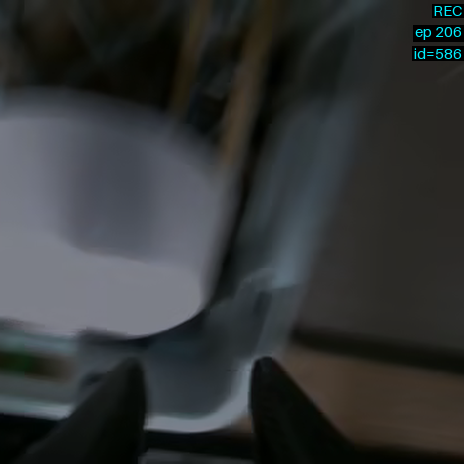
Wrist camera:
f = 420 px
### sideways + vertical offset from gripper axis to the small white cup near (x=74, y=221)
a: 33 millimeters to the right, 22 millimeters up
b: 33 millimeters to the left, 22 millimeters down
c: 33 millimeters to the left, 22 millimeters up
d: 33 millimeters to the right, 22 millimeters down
c

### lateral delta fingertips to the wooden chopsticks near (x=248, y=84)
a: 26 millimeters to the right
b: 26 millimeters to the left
a

